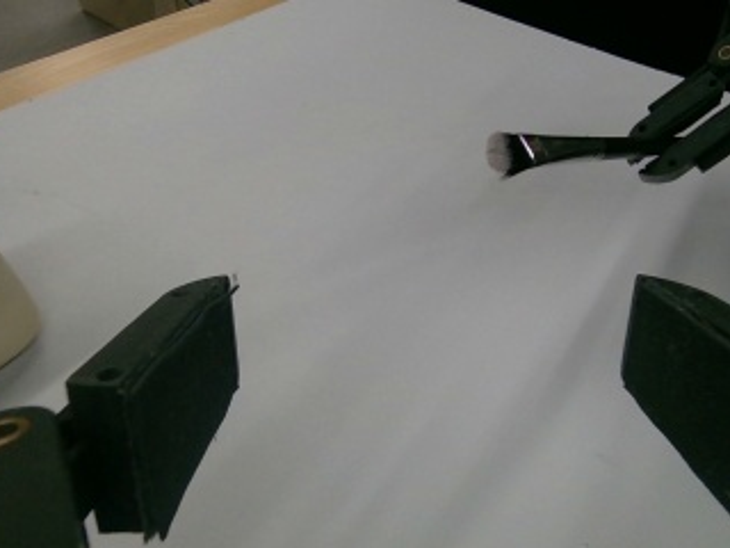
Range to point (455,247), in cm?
I'd estimate 28.5 centimetres.
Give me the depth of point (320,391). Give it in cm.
About 22.3 centimetres.
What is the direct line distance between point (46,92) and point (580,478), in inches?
Best guess: 18.4 inches.
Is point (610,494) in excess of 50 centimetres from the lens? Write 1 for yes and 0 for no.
0
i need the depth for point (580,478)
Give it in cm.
20.2 centimetres.
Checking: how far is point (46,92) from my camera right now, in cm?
Maybe 40.8 centimetres.
